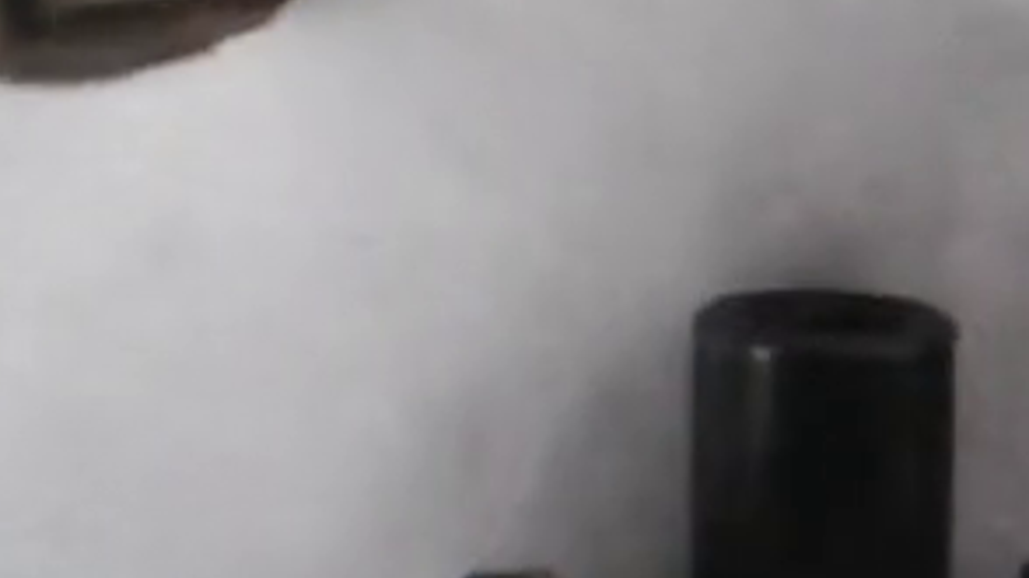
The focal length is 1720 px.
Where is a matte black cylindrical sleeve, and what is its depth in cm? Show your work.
Position in the image: (820, 390)
Opposite edges: (696, 569), (948, 572)
Span in pixels = √((948 − 696)² + (572 − 569)²) = 252 px
True span ≈ 1.8 cm
Distance from the camera = focal length × true span / span in pixels = 1720 × 1.8 / 252 = 12.3 cm
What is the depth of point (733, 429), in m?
0.122
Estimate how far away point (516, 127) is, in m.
0.132
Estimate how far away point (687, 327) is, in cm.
13.5
